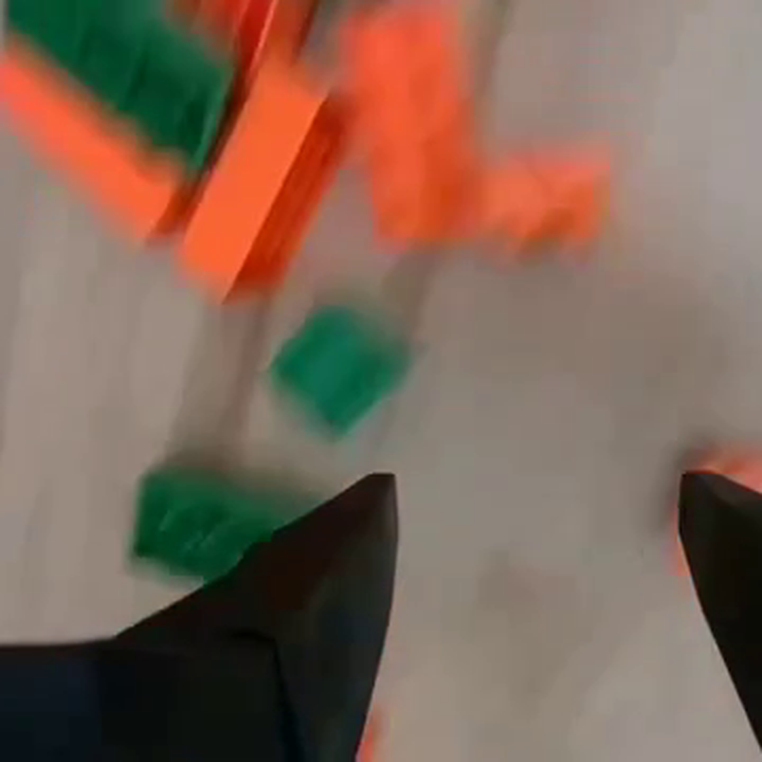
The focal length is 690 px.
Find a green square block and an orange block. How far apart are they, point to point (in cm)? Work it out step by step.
Green square block: pixel (339, 367), depth: about 20.7 cm
Orange block: pixel (62, 123), depth: about 19.4 cm
Offset across the image: about 10.4 cm
Depth offset = 20.7 - 19.4 = 1.3 cm
Total distance = sqrt(offset across the image^2 + depth offset^2) = sqrt(10.4^2 + 1.3^2) = 10.5 cm
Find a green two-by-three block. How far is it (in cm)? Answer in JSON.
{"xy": [151, 70], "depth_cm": 18.0}
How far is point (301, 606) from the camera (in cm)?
6.4
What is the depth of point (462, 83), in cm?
18.7
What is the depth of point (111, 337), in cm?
23.7
